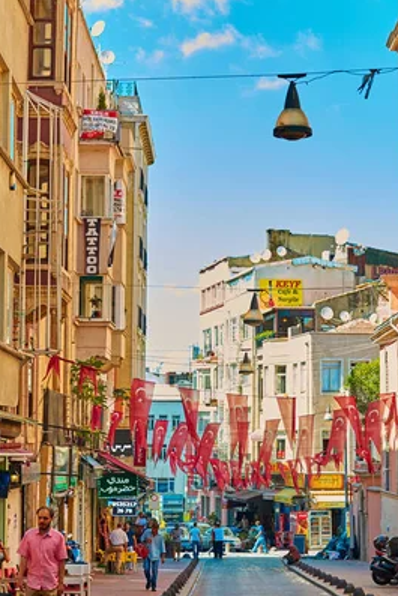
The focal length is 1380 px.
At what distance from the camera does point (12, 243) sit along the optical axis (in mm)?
21852

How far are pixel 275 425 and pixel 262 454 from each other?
1.36 m

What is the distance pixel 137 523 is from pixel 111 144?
64.6ft

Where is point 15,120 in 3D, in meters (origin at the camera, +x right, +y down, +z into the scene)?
(-2.98, -2.88, 22.45)

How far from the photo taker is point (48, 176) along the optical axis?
1336 inches

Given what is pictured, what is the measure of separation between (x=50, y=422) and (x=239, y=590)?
21.1 feet

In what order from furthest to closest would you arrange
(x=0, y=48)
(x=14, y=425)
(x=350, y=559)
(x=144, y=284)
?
(x=144, y=284) → (x=350, y=559) → (x=14, y=425) → (x=0, y=48)

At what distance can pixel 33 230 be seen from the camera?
31013 mm

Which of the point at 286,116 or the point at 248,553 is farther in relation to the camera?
the point at 248,553

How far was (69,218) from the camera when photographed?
38.1 metres

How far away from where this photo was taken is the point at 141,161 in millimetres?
71934

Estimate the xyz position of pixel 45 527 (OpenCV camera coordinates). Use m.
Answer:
(-1.74, 2.62, 15.76)

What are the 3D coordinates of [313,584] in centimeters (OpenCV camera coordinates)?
(301, 756, 3645)

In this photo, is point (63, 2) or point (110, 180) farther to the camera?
point (110, 180)

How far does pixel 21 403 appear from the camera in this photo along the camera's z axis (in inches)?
1210

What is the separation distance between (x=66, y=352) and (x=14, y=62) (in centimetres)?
1922

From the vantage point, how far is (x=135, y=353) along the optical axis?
65732mm

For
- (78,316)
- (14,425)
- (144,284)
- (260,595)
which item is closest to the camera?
(14,425)

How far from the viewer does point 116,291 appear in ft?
143

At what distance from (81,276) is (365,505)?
2084 cm

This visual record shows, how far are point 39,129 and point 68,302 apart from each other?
692cm

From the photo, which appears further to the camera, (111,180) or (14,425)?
(111,180)

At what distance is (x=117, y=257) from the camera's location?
160 feet
